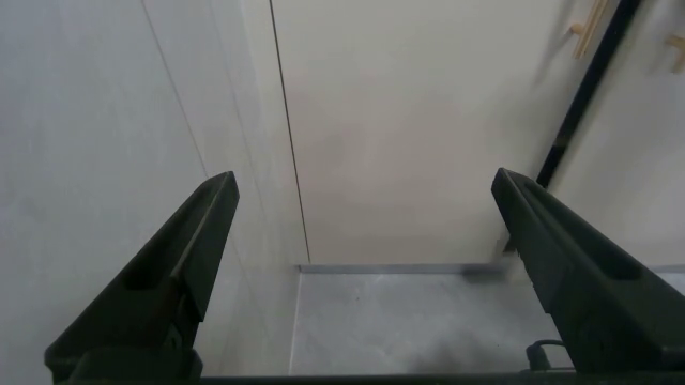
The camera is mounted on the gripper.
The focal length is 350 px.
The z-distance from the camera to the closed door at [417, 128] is 508 millimetres.
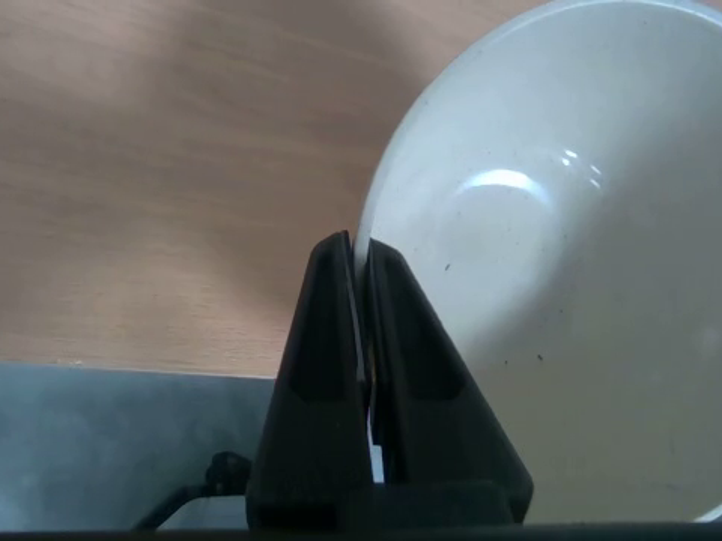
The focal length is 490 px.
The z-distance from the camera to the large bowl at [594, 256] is 180 millimetres.
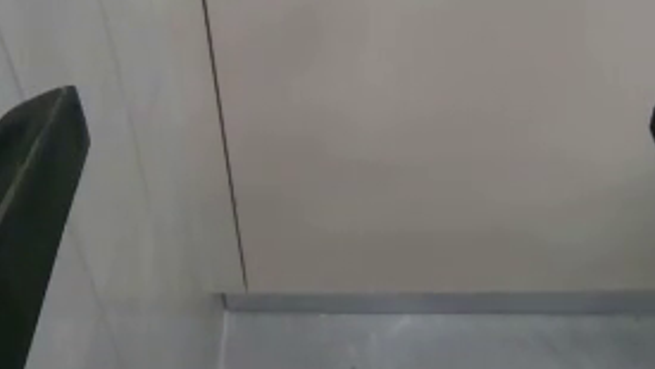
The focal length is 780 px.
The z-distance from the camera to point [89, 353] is 398 millimetres.
